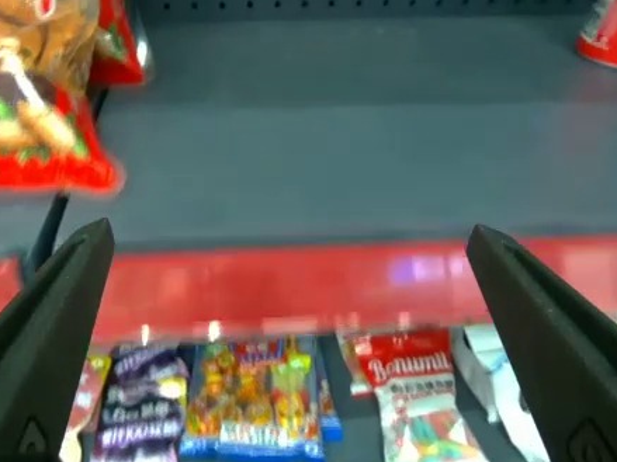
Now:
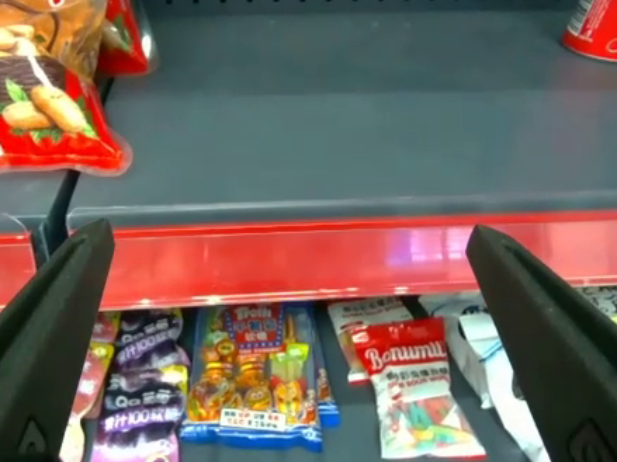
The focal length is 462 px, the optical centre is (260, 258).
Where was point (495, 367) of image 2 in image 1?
[502, 380]
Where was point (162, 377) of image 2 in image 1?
[160, 389]
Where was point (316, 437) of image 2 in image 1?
[319, 453]
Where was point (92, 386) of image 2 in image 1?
[89, 400]
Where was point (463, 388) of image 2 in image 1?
[468, 400]
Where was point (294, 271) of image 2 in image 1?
[296, 301]
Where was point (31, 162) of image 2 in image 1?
[18, 184]
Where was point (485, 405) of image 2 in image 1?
[492, 418]
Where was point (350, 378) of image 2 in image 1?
[353, 390]
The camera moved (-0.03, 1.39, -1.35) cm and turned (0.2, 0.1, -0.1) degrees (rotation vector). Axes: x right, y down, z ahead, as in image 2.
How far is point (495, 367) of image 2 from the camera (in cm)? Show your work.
In image 1: (502, 380)
Lens distortion: small
Without the rotation = (502, 380) rotated by (-0.2, -0.1, 0.1) degrees = (501, 382)
Disparity in y = 382 - 367 = 15 px
Pixels from centre = 382 - 258 = 124 px
Depth = (focal length * move down - pixels from centre * move ahead) / disparity = (462 * 1.39 - 124 * (-1.35)) / 15 = (642.18 - (-167.4)) / 15 = 809.58 / 15 = 54.0 cm
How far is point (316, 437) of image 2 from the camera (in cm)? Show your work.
In image 1: (319, 453)
Lens distortion: small
Without the rotation = (319, 453) rotated by (-0.2, -0.1, 0.1) degrees = (318, 455)
Disparity in y = 455 - 437 = 18 px
Pixels from centre = 455 - 258 = 197 px
Depth = (focal length * move down - pixels from centre * move ahead) / disparity = (462 * 1.39 - 197 * (-1.35)) / 18 = (642.18 - (-265.95)) / 18 = 908.13 / 18 = 50.5 cm
